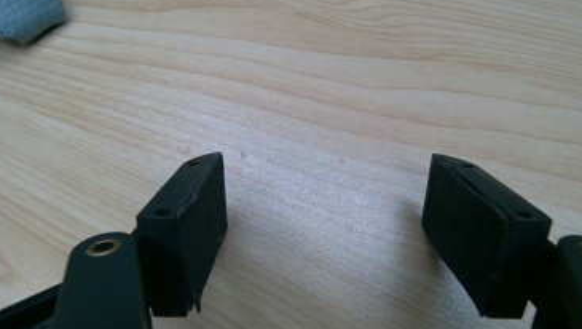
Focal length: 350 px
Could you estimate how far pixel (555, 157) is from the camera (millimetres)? 116
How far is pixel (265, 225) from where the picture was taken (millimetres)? 105
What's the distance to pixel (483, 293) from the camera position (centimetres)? 6.8
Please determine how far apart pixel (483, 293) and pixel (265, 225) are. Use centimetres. 6.0
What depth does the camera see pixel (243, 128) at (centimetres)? 12.3
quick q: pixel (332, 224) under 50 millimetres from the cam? No
